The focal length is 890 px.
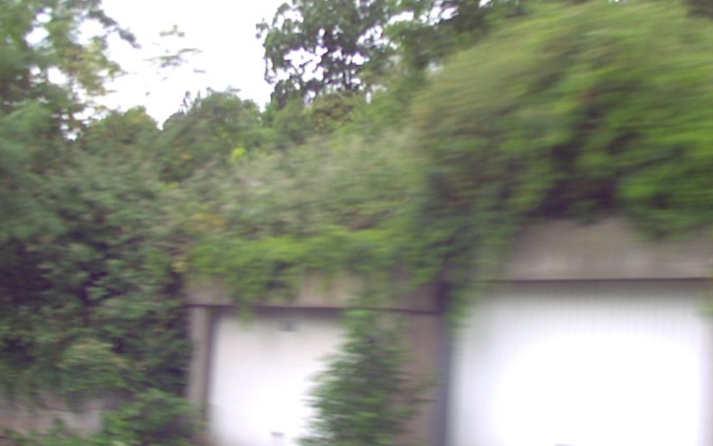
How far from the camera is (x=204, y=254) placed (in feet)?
36.2

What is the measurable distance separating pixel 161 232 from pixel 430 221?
4198mm

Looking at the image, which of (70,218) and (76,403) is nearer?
(76,403)

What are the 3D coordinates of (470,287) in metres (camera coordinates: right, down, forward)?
(1.16, 0.65, 9.23)

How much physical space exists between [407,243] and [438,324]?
0.97 m

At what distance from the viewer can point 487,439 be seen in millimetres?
8943

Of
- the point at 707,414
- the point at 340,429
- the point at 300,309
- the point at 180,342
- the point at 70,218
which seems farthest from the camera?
the point at 70,218

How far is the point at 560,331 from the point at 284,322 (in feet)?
11.7

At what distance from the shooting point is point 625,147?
801 cm

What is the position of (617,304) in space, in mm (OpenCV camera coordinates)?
(2317, 725, 8207)

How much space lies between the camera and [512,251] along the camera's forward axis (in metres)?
8.69

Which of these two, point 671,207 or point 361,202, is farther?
point 361,202

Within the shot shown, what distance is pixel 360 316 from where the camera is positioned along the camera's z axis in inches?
349

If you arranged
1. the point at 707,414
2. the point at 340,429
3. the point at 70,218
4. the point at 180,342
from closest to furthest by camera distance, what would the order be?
the point at 707,414 → the point at 340,429 → the point at 180,342 → the point at 70,218

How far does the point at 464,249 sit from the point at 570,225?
1.13 m

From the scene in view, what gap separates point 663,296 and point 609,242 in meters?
0.64

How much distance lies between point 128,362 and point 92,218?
2077 mm

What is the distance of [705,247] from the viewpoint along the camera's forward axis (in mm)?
7421

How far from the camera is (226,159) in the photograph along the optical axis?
14.1 metres

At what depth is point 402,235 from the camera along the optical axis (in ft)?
30.3

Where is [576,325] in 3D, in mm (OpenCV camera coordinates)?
(2028, 937, 8433)

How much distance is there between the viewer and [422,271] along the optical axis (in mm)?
9097
